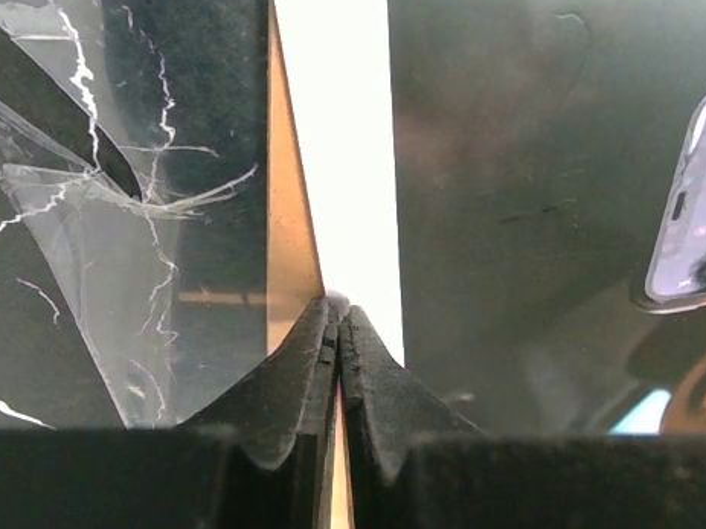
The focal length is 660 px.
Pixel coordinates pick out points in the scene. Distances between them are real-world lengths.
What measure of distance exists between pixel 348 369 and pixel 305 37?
0.052 meters

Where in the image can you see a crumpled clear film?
[80, 227]

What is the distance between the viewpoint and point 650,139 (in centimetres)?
12.8

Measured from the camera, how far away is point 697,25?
0.365 ft

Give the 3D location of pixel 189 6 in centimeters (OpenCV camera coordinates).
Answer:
(-2.4, -3.8, 9.5)

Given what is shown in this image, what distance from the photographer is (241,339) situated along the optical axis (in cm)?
15.4

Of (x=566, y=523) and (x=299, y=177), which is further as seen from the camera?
(x=299, y=177)

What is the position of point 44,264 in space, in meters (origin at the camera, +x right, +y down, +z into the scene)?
(-0.059, 0.000, 0.125)

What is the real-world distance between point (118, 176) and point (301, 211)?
3.4cm

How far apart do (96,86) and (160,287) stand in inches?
1.94

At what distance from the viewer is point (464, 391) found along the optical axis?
181mm

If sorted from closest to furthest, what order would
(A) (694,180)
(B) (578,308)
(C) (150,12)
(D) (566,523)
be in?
(D) (566,523), (C) (150,12), (A) (694,180), (B) (578,308)

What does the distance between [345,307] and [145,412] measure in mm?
66

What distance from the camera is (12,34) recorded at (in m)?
0.092

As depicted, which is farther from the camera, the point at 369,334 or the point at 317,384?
the point at 369,334

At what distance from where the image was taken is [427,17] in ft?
0.337

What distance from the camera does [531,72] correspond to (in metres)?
0.113

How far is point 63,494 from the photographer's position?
0.032 meters
